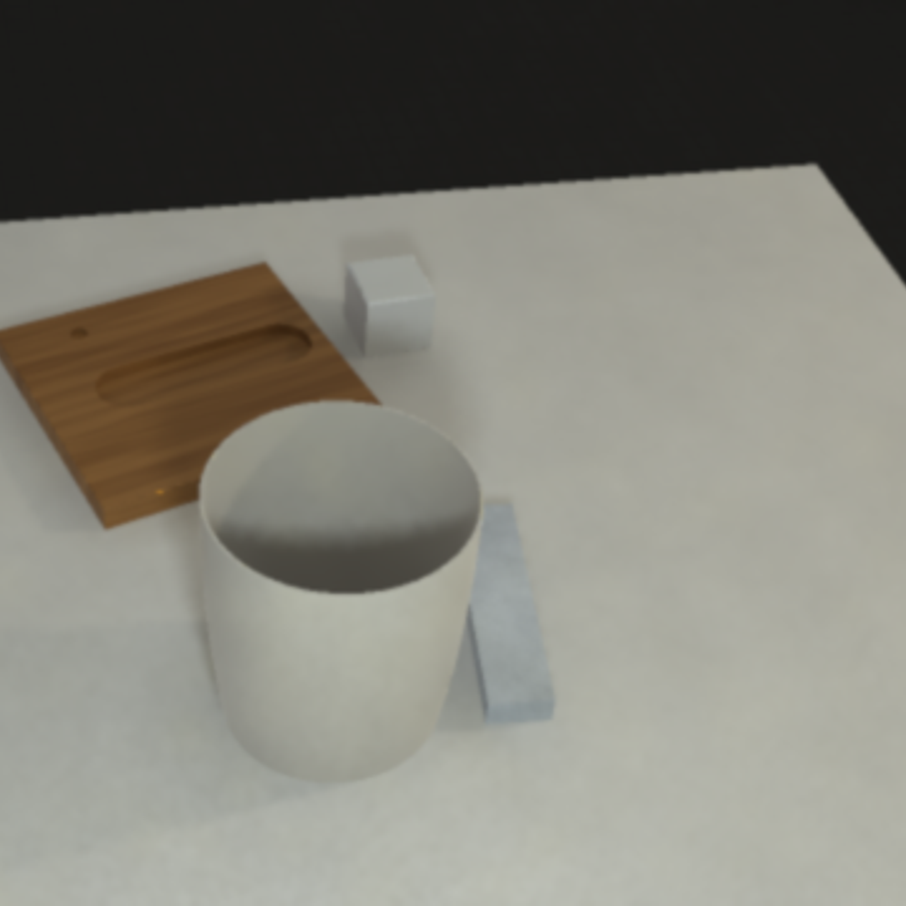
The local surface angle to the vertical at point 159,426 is 90°.
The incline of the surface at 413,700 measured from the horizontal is 85°.
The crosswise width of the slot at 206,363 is 4 cm.
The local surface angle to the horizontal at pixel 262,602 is 90°.
